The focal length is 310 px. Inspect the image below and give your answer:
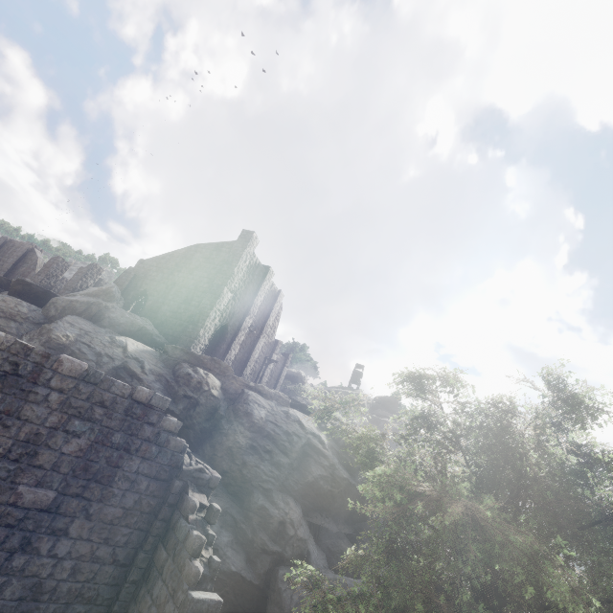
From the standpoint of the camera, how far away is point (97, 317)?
1858 cm

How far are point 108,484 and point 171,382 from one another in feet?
29.9

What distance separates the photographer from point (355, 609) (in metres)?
5.17

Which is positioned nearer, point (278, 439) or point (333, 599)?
point (333, 599)

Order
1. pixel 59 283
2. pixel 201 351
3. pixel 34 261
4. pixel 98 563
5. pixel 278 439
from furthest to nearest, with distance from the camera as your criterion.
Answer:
pixel 59 283 > pixel 34 261 > pixel 201 351 > pixel 278 439 > pixel 98 563

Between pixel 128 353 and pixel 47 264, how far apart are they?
22941 mm

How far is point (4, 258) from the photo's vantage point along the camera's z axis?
109ft

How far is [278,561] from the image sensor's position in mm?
13609

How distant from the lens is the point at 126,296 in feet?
88.8

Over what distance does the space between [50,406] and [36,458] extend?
3.95 ft

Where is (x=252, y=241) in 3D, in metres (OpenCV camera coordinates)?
(-4.87, -5.82, 27.58)

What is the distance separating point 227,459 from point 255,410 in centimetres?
273

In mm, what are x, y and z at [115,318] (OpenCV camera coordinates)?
(-11894, 745, 19078)

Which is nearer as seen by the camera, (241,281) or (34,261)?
(241,281)

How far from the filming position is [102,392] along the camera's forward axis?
8.42m

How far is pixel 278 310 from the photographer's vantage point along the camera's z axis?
3662 cm

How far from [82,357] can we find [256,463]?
10.2m

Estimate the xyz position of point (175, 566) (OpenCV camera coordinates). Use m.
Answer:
(-3.14, 6.24, 7.35)

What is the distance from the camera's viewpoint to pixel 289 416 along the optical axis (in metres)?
18.5

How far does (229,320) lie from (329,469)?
15341 millimetres

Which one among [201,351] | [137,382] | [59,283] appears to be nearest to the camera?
[137,382]

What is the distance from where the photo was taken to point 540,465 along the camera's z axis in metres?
6.99

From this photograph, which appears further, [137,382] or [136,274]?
[136,274]
